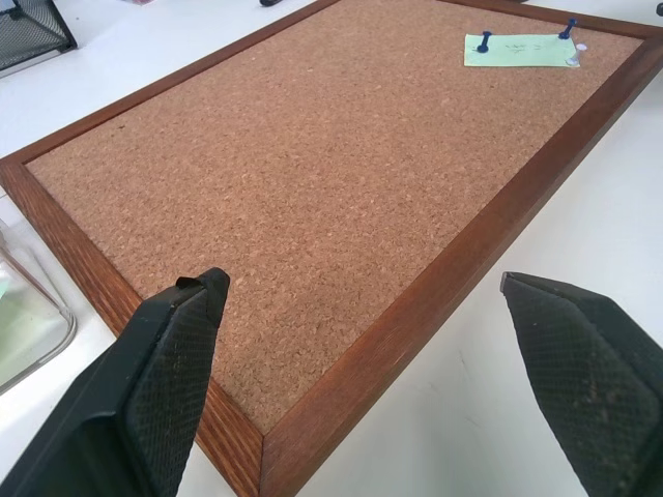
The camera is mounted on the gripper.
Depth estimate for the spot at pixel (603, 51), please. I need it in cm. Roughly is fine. 28 cm
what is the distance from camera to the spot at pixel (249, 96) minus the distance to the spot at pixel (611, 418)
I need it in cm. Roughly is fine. 24 cm
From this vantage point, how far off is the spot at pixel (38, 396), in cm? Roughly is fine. 18 cm
